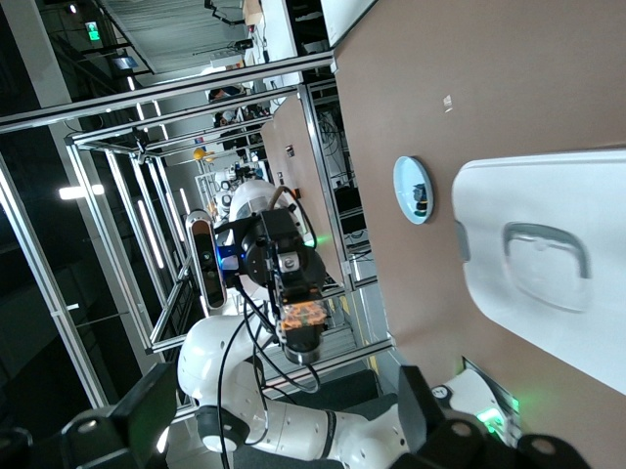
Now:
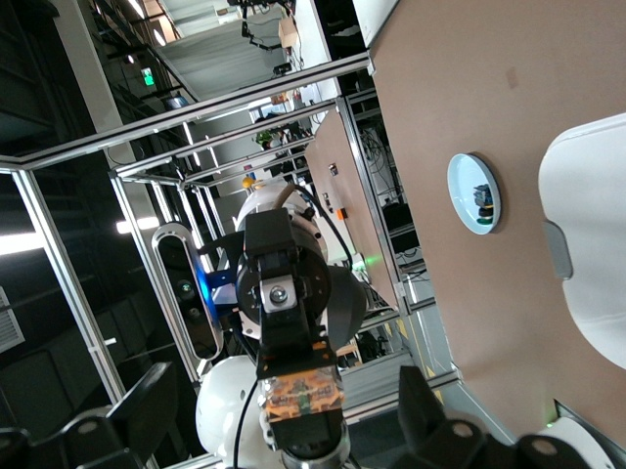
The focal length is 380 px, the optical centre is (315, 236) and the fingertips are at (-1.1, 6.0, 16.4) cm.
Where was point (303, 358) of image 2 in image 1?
[304, 296]
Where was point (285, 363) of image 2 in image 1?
[295, 299]
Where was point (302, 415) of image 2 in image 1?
[303, 326]
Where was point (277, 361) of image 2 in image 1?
[290, 297]
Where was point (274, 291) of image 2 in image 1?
[287, 260]
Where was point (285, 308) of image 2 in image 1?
[292, 270]
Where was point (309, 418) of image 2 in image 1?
[306, 329]
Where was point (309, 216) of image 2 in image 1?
[292, 209]
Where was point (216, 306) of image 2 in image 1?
[223, 271]
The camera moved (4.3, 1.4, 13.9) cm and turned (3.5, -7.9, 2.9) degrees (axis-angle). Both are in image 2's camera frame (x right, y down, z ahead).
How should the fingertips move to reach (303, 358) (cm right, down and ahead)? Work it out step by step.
Match in image 1: (304, 296)
Lens distortion: small
With the camera's turn undone = (304, 296) rotated by (-3.5, 7.9, -2.9) degrees = (360, 320)
Shift in x = 360 - 303 = 57 px
Pixels from centre = 360 - 315 = 45 px
Depth = (focal length * move right - pixels from centre * move ahead) / shift = (380 * 4.3 - 45 * 13.9) / 57 = (1634 - 625.5) / 57 = 1008.5 / 57 = 17.7 cm
Right of the camera = (x - centre x) * depth / focal length = (303 - 315) * 17.7 / 380 = -0.6 cm
Down from the camera = (y - centre y) * depth / focal length = (358 - 236) * 17.7 / 380 = 5.7 cm
From the fingertips = (right, down, depth) - fingertips = (-0.6, 5.7, 17.7) - (-1.1, 6.0, 16.4) = (0.5, -0.3, 1.3) cm
Would closing now pinch that exact spot? maybe
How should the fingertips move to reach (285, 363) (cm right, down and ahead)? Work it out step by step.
Match in image 1: (295, 299)
Lens distortion: small
With the camera's turn undone = (295, 299) rotated by (-3.5, 7.9, -2.9) degrees = (351, 323)
Shift in x = 351 - 285 = 66 px
Pixels from centre = 351 - 315 = 36 px
Depth = (focal length * move right - pixels from centre * move ahead) / shift = (380 * 4.3 - 36 * 13.9) / 66 = (1634 - 500.4) / 66 = 1133.6 / 66 = 17.2 cm
Right of the camera = (x - centre x) * depth / focal length = (285 - 315) * 17.2 / 380 = -1.4 cm
Down from the camera = (y - centre y) * depth / focal length = (363 - 236) * 17.2 / 380 = 5.7 cm
From the fingertips = (right, down, depth) - fingertips = (-1.4, 5.7, 17.2) - (-1.1, 6.0, 16.4) = (-0.3, -0.3, 0.8) cm
Would closing now pinch that exact spot? maybe
